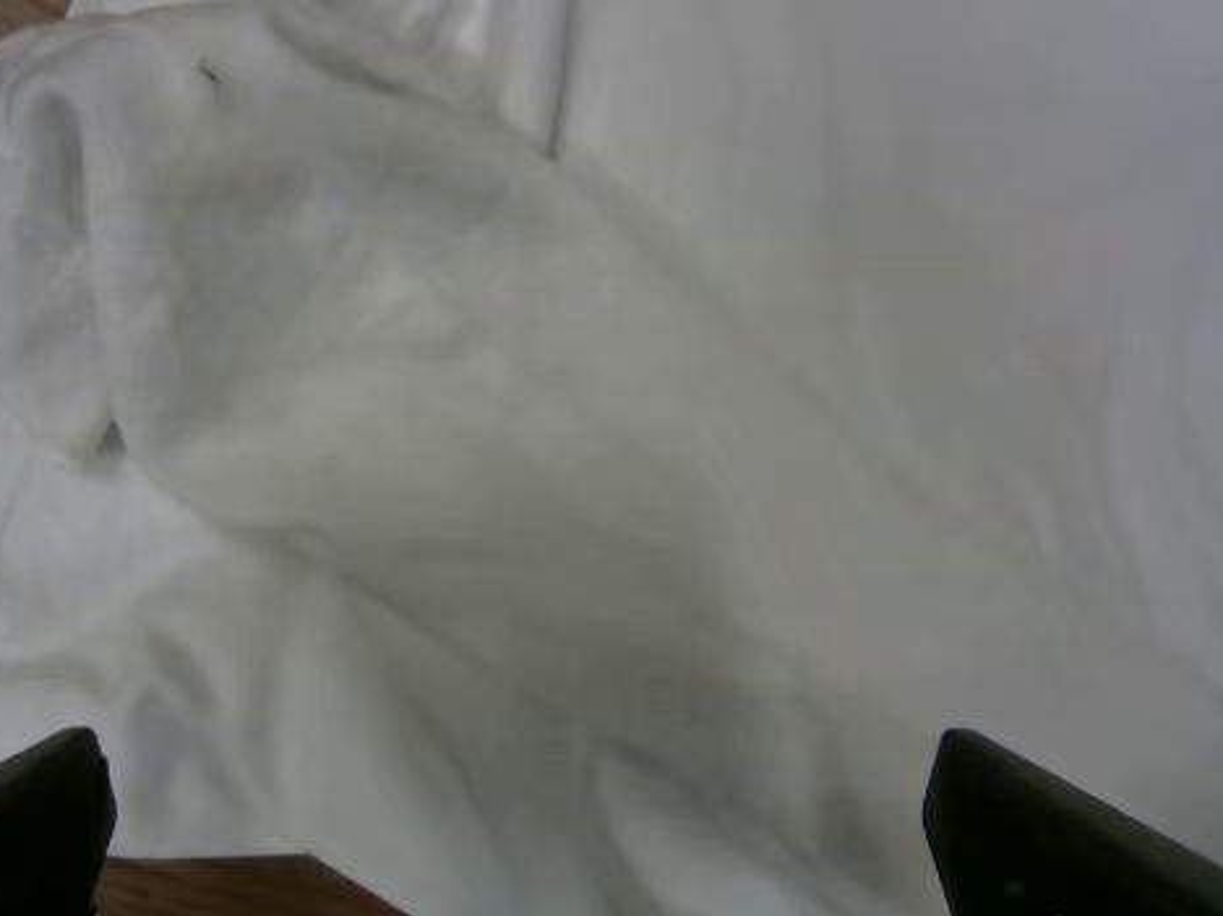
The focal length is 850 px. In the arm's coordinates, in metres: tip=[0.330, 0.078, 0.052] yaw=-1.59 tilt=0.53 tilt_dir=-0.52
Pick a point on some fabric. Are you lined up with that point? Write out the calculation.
Fabric: pixel (515, 494)
Going straight down, the gripper lands at: (427, 653)
Offset right in the image ≈ 0.016 m
Offset up in the image ≈ 0.030 m
Image right, in the arm's axes = (cos(yaw), sin(yaw)) = (cos(-1.59), sin(-1.59)) = (-0.019, -1.000)
Image up, in the arm's axes = (-sin(yaw), cos(yaw)) = (1.000, -0.019)
Move = offset right * image right + offset up * image up = 0.016 * (-0.019, -1.000) + 0.030 * (1.000, -0.019) = (0.030, -0.017) m
Goal = tip + move = (0.330, 0.078) + (0.030, -0.017) = (0.360, 0.061) m
Distance to move = sqrt(0.030^2 + (-0.017)^2) = 0.034 m
Lined up (within 0.02 m)? 0.034 >= 0.02, so no
